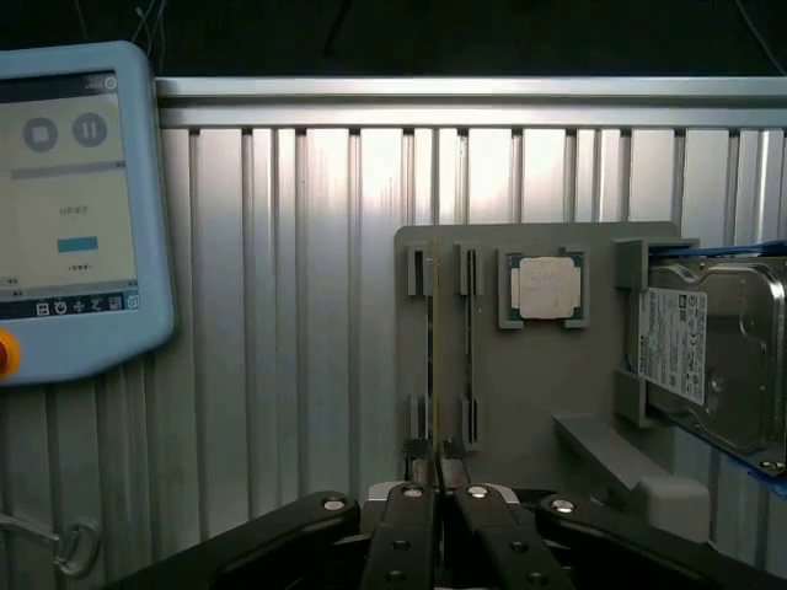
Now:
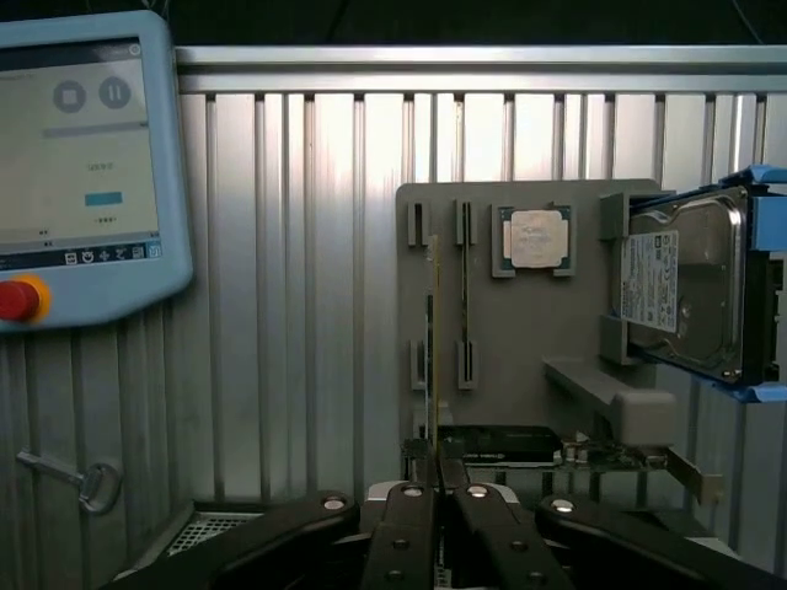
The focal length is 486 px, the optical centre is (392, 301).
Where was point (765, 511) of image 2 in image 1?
out of view
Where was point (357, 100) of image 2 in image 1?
[352, 134]
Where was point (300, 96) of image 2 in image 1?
[291, 131]
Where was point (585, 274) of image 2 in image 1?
[599, 325]
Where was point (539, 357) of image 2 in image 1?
[548, 412]
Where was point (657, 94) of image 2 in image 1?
[676, 129]
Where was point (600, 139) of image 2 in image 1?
[615, 177]
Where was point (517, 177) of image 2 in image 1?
[525, 219]
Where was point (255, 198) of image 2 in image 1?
[242, 242]
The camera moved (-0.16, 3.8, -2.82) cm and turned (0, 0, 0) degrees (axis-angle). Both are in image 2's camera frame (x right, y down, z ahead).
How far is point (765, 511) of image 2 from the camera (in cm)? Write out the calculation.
In image 1: out of view, so can't triangulate
Depth ≈ 40.4 cm
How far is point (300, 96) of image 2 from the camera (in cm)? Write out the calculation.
In image 1: (291, 131)
Lens distortion: small
Without the rotation = (291, 131) rotated by (0, 0, 0) degrees = (291, 131)
Shift in y = 131 − 96 = 35 px
Pixels from centre = 131 − 301 = -170 px
Depth = (focal length × move down − pixels from centre × move ahead) / shift = (486 × 3.8 − (-170) × (-2.82)) / 35 = (1846.8 − 479.4) / 35 = 1367.4 / 35 = 39.1 cm
